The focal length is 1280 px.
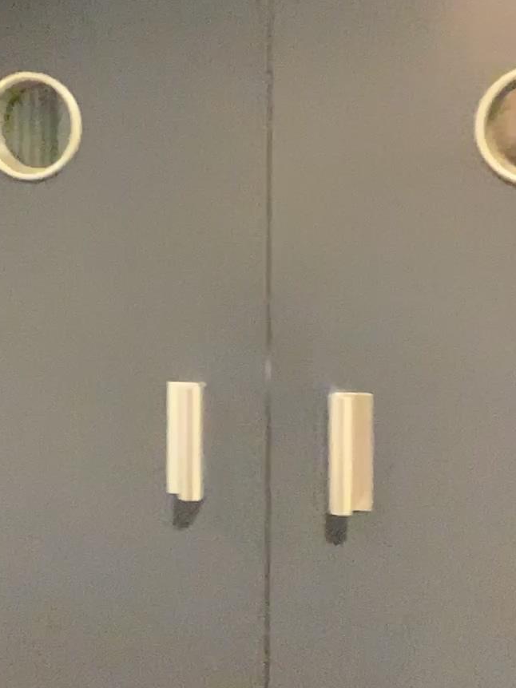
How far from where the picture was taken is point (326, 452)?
2.19m

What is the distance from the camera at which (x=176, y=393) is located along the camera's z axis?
223 cm

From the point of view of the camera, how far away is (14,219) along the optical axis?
2.28 meters

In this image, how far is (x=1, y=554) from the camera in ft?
7.81

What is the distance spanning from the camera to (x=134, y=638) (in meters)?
2.34

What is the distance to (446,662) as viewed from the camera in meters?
2.19

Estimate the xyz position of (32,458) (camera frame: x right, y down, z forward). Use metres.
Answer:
(-0.41, 0.21, 2.34)

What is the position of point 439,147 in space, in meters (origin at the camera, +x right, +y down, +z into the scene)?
(0.30, -0.32, 2.08)

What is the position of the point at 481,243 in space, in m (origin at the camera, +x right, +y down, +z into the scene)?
(0.36, -0.17, 2.08)

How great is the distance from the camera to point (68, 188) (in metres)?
2.25

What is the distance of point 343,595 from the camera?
222cm

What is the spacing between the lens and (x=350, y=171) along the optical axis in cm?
212
